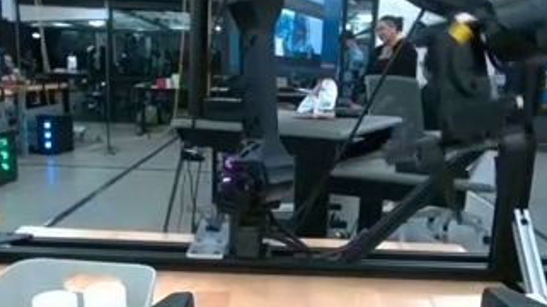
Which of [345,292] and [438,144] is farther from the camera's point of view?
[345,292]

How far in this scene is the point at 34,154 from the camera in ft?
17.258

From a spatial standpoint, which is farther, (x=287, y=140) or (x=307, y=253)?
(x=287, y=140)

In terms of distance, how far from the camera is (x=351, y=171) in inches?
47.90

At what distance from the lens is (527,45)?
0.554 metres

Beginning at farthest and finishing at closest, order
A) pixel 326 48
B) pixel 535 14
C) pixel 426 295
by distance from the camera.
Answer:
1. pixel 326 48
2. pixel 426 295
3. pixel 535 14

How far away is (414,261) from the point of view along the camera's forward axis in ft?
2.582

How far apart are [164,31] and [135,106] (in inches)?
29.93

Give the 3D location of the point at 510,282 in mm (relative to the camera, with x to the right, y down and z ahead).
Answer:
(329, 178, 742)

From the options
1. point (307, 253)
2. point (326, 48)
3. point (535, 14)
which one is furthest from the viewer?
point (326, 48)

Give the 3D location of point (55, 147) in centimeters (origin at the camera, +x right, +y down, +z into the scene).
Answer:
(-204.5, -4.6, 524.0)

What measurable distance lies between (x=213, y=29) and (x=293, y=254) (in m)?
0.784

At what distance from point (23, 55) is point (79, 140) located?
91.6cm

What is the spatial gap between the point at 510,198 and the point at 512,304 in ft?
2.343

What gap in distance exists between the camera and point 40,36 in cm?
519.9

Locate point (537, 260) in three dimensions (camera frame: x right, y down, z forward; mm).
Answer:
(346, 139, 703)

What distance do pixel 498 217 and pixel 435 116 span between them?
9.72 inches

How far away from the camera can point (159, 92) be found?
5464 millimetres

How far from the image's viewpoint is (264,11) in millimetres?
731

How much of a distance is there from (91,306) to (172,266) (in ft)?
0.910

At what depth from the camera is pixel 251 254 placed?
2.511ft

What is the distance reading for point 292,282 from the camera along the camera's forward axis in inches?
28.06

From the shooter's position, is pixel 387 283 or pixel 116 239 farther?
pixel 116 239
